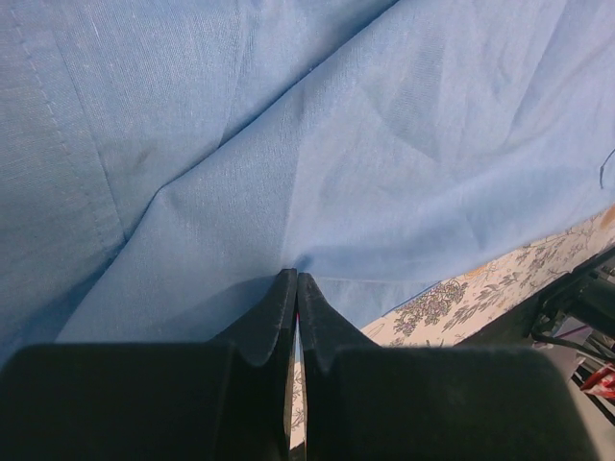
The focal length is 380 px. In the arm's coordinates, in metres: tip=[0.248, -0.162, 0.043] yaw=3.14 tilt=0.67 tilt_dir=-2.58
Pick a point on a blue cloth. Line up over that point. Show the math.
Blue cloth: at (375, 146)
Where the gripper would land: (282, 266)
Error right in the image ≈ 0.043 m
Error up in the image ≈ 0.044 m
Image right, in the arm's axes = (cos(yaw), sin(yaw)) = (cos(3.14), sin(3.14)) = (-1.000, 0.002)
Image up, in the arm's axes = (-sin(yaw), cos(yaw)) = (-0.002, -1.000)
Move = error right · image right + error up · image up = 0.043 · (-1.000, 0.002) + 0.044 · (-0.002, -1.000) = (-0.043, -0.044) m
New position = tip + move = (0.248, -0.162) + (-0.043, -0.044) = (0.205, -0.206) m
Distance to move = √((-0.043)² + (-0.044)²) = 0.062 m
Lined up already (within 0.02 m)? 0.062 ≥ 0.02, so no
